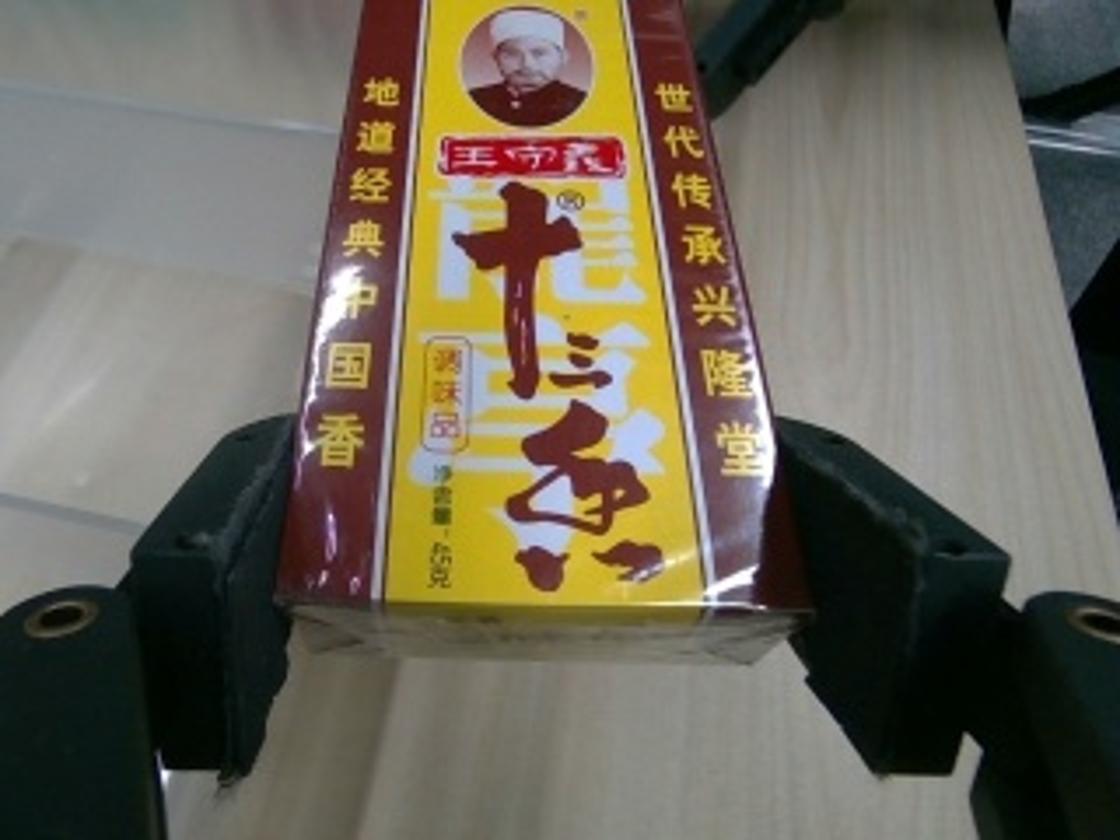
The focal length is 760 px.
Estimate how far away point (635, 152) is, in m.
0.099
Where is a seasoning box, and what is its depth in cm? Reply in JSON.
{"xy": [540, 512], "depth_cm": 7.5}
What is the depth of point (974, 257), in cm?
24.1
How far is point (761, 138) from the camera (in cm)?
26.8
